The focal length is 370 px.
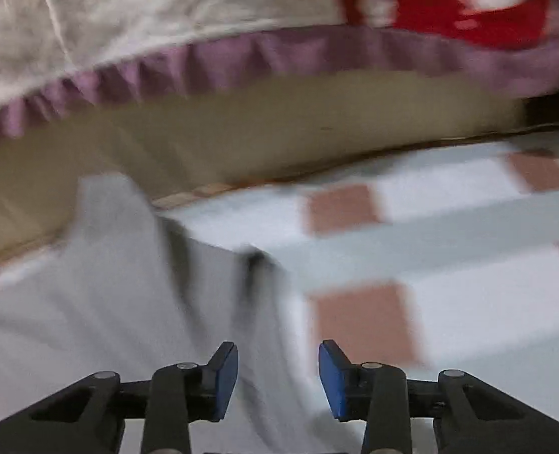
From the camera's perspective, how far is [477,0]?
25.7 cm

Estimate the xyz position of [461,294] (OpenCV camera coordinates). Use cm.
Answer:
(11.8, 4.2, 21.9)

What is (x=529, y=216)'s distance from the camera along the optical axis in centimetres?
24.8

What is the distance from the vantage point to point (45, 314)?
1.088 ft

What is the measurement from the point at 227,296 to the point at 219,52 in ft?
0.642

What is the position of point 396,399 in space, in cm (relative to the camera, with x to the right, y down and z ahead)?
(2.6, 3.8, 7.4)

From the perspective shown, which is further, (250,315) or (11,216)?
(11,216)

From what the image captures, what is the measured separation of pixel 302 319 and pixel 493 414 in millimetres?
180

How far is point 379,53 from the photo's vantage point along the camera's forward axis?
1.003 ft

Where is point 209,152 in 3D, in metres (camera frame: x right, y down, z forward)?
(-0.075, -0.081, 0.393)

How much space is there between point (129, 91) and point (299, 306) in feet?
0.841

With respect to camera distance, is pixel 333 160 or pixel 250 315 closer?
pixel 250 315

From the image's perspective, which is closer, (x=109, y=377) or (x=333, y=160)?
(x=109, y=377)

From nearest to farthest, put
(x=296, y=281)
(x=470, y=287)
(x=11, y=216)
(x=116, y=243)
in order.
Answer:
(x=470, y=287) < (x=296, y=281) < (x=116, y=243) < (x=11, y=216)

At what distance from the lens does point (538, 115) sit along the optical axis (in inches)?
13.43

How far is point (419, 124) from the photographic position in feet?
1.211

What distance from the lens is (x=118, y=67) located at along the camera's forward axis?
30.4cm

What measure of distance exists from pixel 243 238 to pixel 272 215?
36 mm

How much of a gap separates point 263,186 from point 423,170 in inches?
6.36

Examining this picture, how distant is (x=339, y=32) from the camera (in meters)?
0.287

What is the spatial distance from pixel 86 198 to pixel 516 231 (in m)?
0.414

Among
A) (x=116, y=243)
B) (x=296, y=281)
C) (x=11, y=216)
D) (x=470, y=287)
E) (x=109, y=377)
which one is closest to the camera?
(x=109, y=377)

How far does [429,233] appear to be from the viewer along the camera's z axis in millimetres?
268
